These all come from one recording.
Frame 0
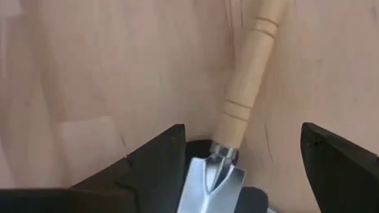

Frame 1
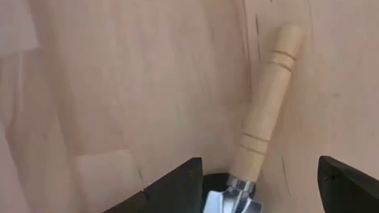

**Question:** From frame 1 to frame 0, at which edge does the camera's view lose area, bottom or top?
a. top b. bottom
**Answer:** a. top

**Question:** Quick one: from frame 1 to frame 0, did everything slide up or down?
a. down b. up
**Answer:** b. up

